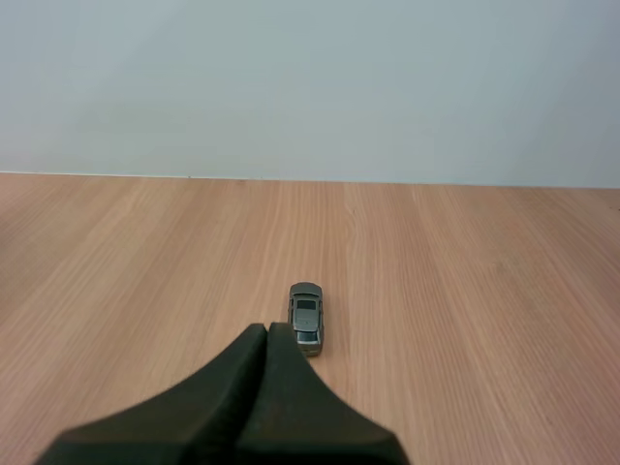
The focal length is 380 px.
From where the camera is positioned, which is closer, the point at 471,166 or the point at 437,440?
the point at 437,440

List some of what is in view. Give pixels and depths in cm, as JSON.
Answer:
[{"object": "small grey die-cast toy car", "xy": [307, 318], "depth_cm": 26.7}]

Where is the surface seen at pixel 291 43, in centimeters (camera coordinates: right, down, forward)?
(-2.3, -20.6, 39.7)

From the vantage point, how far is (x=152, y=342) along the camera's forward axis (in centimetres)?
27.5

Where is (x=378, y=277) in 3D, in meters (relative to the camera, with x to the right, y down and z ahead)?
(0.059, 0.037, 0.336)

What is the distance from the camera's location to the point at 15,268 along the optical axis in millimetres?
340

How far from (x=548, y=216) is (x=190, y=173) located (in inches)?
17.26

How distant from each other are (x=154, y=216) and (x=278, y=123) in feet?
0.587

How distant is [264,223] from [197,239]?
0.073m

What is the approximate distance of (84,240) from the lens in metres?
0.378

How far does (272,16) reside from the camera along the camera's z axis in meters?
0.383

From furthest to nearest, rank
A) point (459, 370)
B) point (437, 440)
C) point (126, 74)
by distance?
point (126, 74), point (459, 370), point (437, 440)

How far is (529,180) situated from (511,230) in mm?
122

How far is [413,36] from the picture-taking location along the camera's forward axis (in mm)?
388

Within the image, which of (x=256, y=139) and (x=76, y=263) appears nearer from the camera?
(x=76, y=263)

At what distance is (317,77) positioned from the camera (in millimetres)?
416

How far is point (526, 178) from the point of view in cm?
47.8

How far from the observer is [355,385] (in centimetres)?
24.8
